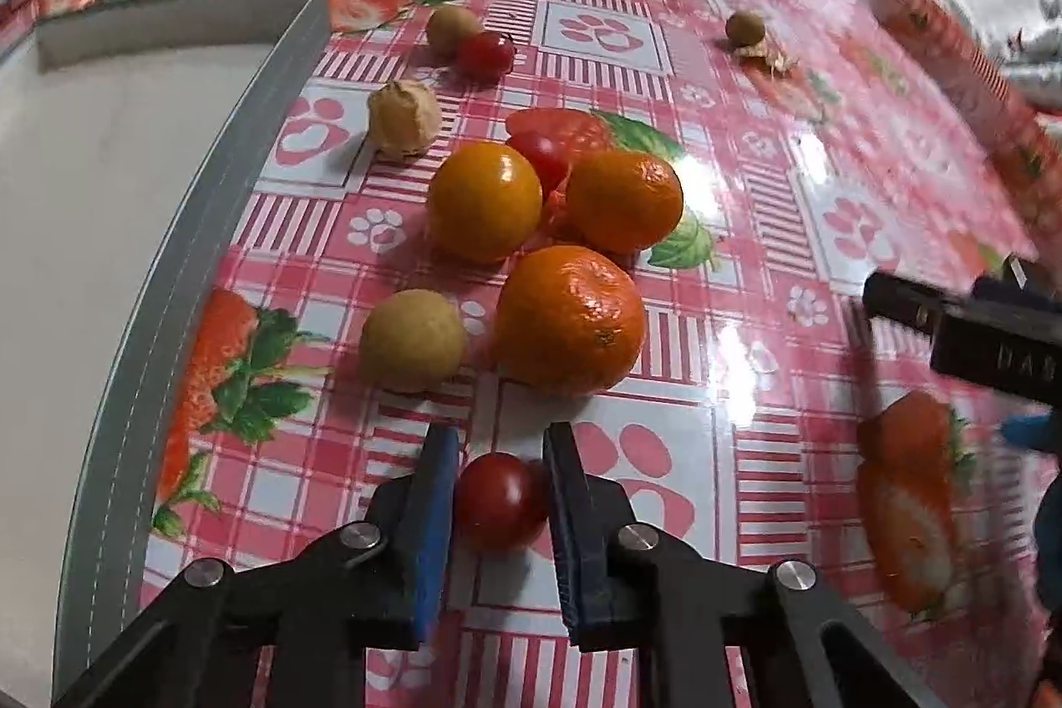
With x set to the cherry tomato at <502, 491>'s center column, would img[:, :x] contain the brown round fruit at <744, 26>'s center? no
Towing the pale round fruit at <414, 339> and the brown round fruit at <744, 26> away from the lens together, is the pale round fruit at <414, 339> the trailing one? yes
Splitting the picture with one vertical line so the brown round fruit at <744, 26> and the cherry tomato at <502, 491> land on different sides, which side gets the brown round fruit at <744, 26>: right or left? right
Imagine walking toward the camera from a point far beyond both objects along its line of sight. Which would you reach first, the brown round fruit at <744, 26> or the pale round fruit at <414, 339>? the brown round fruit
